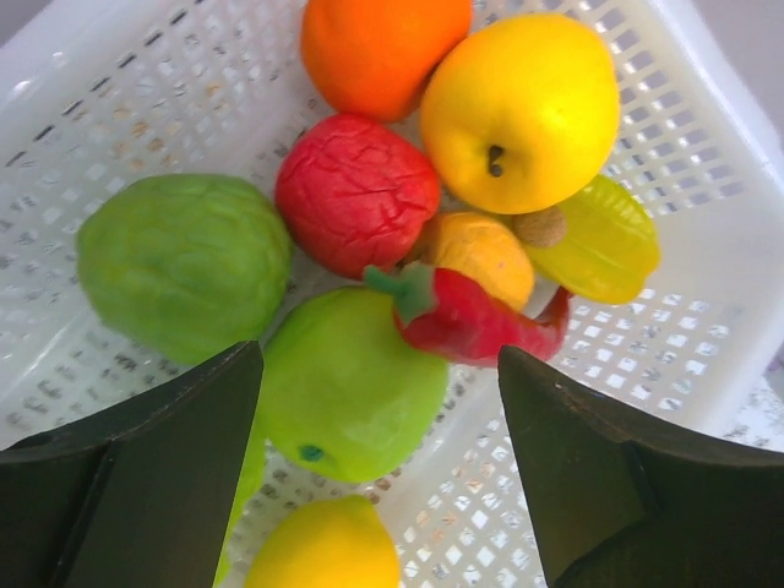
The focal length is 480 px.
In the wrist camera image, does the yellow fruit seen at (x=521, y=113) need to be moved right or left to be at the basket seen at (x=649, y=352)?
Right
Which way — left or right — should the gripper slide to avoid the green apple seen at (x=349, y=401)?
Right
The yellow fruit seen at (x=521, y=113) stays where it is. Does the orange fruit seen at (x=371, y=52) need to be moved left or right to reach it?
Right
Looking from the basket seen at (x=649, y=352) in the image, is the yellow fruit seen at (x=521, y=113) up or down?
Up
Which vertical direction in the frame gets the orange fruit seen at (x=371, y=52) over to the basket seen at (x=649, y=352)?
Down
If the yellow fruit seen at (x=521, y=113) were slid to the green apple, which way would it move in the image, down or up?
Down
